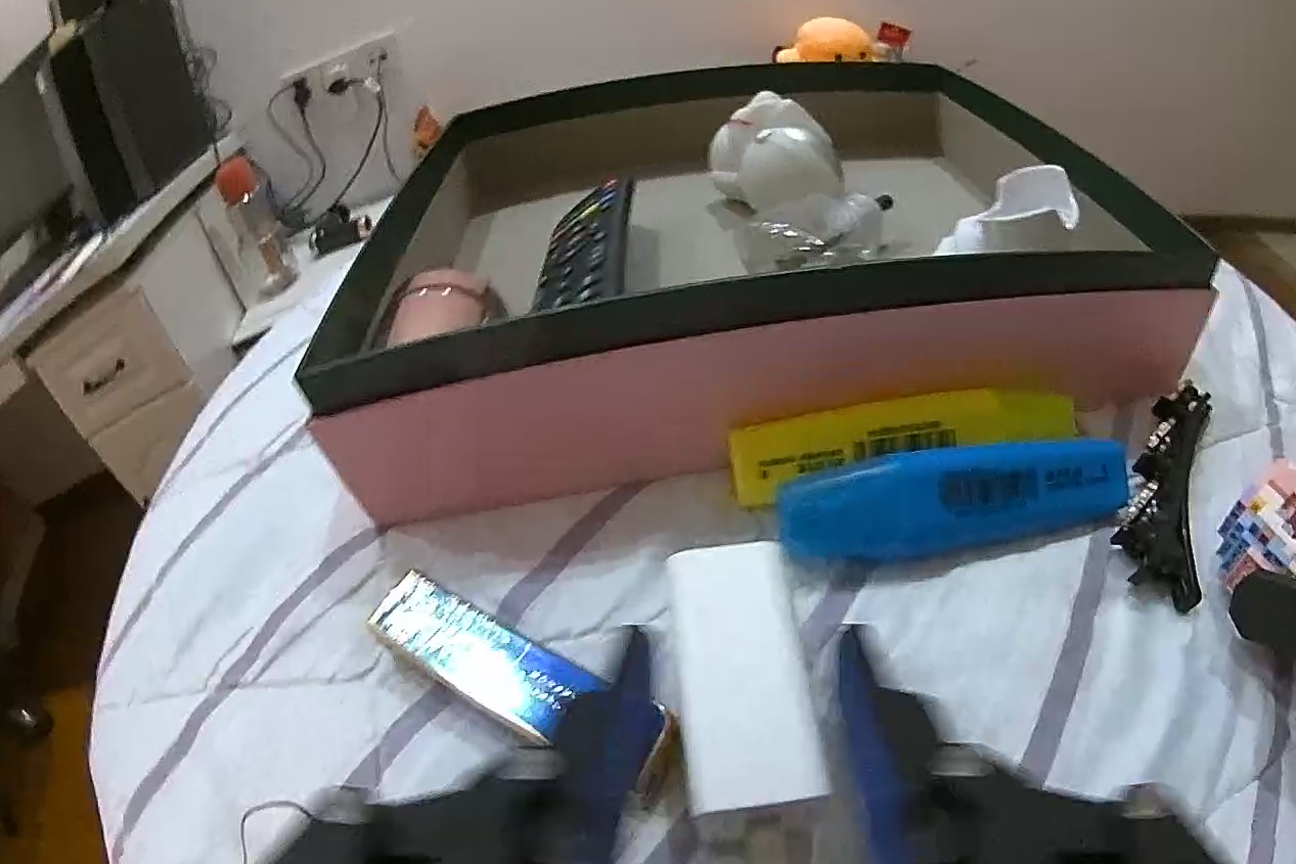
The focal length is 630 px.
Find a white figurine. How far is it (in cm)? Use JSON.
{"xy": [773, 156], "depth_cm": 22.8}
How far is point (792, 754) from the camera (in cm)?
8.2
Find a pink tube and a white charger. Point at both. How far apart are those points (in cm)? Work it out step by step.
Pink tube: at (438, 304), depth ≈ 16.6 cm
White charger: at (741, 698), depth ≈ 8.7 cm
Gap in the image plane ≈ 12.1 cm
Depth gap = 16.6 - 8.7 = 7.9 cm
Total distance = √(gap in the image plane² + depth gap²) = √(12.1² + 7.9²) = 14.5 cm
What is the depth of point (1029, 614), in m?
0.139
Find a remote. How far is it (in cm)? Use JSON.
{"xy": [589, 248], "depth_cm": 21.3}
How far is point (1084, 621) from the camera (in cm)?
13.6
